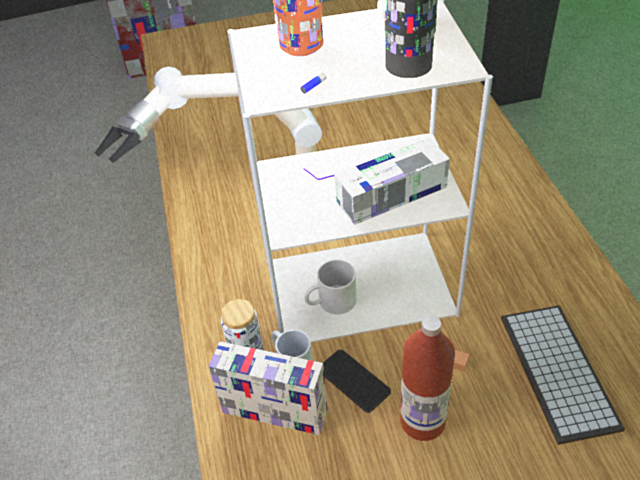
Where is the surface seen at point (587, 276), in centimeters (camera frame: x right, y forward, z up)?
(60.0, 161.3, -8.2)

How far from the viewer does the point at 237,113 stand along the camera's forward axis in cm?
211.2

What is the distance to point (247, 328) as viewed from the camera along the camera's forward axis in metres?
1.400

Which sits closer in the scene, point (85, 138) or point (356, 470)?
point (356, 470)

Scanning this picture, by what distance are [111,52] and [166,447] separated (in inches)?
89.91

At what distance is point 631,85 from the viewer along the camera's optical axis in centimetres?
321.7

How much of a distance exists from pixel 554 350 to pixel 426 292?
0.297 meters

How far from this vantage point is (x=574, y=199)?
8.993 feet

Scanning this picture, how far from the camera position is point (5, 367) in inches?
92.87

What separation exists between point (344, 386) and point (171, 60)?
4.446 feet

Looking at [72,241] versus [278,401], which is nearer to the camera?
[278,401]

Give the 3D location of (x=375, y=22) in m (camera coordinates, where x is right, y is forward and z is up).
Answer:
(0.097, 1.251, 0.378)

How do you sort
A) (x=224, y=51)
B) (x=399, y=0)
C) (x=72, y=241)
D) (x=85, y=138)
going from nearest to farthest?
(x=399, y=0) → (x=224, y=51) → (x=72, y=241) → (x=85, y=138)

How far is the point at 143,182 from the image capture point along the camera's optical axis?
9.700ft

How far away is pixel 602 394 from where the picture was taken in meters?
1.388

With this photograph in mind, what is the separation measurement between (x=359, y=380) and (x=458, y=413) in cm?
20.4

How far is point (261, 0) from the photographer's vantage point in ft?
12.959
